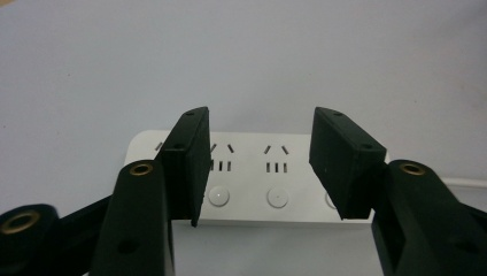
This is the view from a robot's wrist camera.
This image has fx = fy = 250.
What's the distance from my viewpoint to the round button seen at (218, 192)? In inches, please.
7.1in

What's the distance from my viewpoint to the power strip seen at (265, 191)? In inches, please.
7.1in

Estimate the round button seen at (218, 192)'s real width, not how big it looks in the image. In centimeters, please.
1.4cm

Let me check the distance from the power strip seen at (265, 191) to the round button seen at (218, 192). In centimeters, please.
3.4cm

